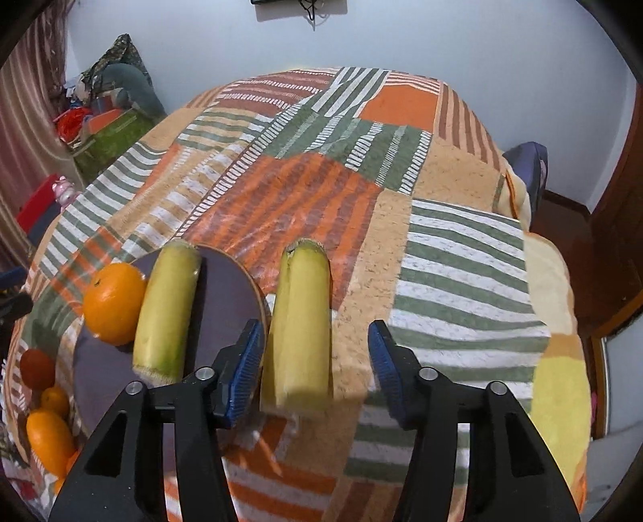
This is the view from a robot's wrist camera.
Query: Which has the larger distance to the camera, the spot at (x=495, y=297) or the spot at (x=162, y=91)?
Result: The spot at (x=162, y=91) is further.
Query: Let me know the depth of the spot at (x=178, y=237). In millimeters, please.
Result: Its depth is about 230 mm.
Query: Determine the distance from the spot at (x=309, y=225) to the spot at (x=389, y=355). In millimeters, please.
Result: Close to 148 mm.
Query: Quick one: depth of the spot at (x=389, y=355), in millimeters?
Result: About 89 mm.
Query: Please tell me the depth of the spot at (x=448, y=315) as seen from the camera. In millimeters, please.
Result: Estimated at 153 mm.
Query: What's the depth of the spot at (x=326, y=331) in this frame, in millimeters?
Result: Depth: 137 mm.
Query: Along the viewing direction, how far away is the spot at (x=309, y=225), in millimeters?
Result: The camera is 215 mm from the spot at (x=309, y=225).
